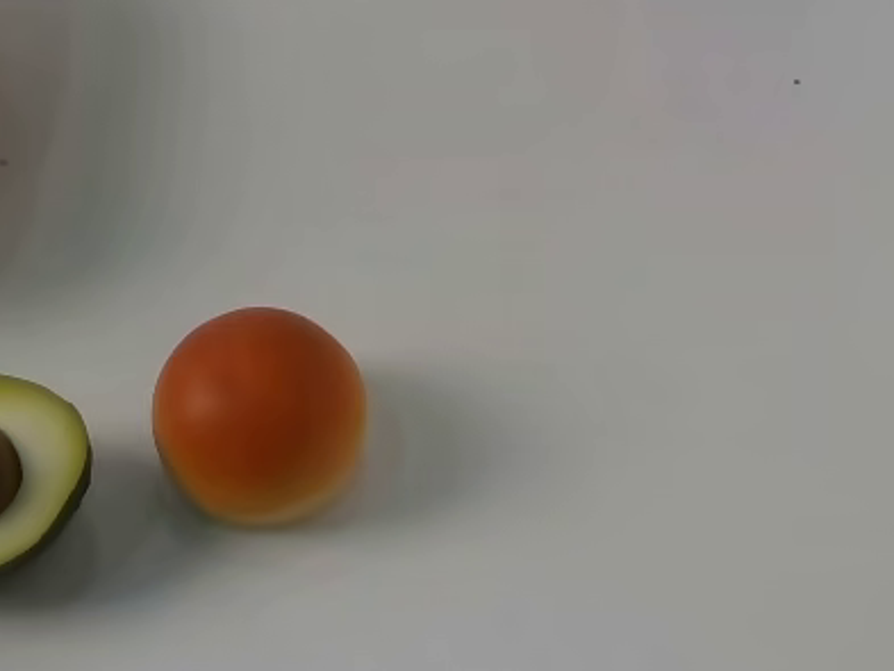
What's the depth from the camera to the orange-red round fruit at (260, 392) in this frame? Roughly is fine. Around 40 centimeters.
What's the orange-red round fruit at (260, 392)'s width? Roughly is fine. About 6 centimeters across.
